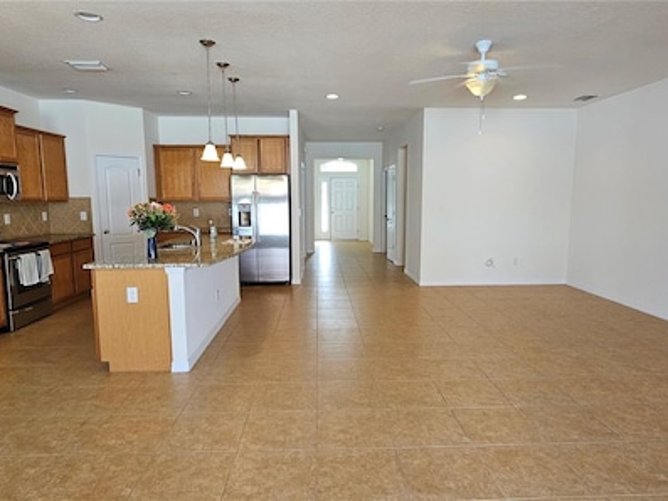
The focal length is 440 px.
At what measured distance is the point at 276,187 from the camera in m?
6.39

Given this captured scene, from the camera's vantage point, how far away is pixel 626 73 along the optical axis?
4.34 meters

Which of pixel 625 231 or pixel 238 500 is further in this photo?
pixel 625 231

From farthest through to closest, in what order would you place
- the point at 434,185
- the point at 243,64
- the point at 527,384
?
the point at 434,185 → the point at 243,64 → the point at 527,384

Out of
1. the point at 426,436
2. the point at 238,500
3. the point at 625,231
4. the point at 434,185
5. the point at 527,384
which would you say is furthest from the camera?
the point at 434,185

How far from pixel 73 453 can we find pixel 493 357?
9.73ft

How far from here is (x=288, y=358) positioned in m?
3.57

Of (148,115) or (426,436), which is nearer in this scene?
(426,436)

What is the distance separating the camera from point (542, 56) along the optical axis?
3.78m

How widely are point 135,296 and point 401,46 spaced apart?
9.40ft

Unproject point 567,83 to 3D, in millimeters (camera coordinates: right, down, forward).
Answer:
(2548, -1821, 4724)

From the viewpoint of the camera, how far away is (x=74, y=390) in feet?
9.93

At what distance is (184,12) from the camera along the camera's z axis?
2.91 meters

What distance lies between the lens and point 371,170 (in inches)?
491

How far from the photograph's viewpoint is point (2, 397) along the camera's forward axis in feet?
9.62

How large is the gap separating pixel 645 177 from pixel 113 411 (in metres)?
5.67

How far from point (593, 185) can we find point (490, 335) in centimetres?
318

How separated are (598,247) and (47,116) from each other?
293 inches

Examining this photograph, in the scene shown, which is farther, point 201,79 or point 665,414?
point 201,79

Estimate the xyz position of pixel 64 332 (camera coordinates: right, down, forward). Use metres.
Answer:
(-2.63, 0.80, 4.31)

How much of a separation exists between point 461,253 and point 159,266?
456cm

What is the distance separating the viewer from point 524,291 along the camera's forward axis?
238 inches

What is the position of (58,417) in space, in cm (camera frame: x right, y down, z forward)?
(-166, 101, 265)
